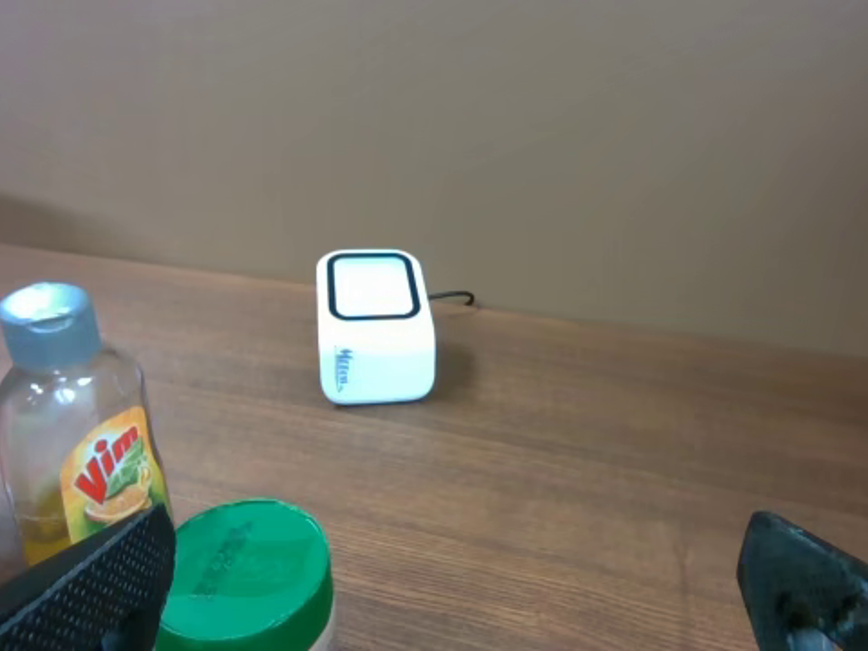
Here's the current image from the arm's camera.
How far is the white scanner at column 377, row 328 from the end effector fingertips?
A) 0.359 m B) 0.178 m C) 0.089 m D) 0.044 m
A)

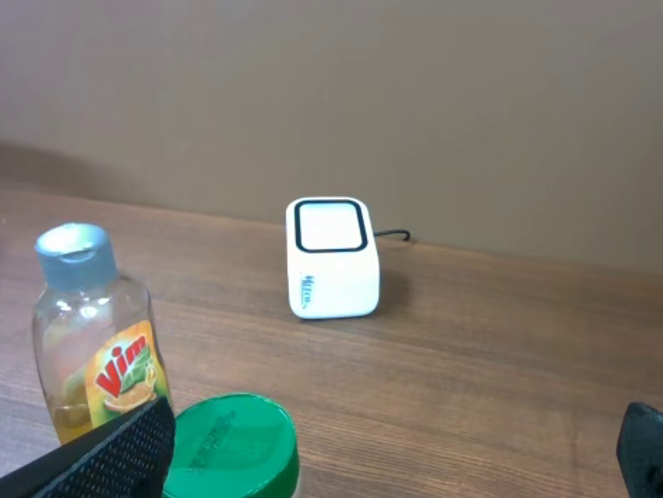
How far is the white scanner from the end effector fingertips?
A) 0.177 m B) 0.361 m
B)

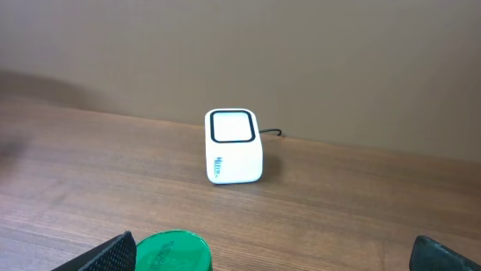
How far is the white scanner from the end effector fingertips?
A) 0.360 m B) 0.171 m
A)

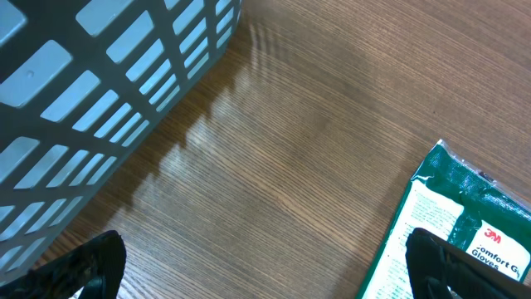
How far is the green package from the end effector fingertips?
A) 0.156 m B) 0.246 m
B)

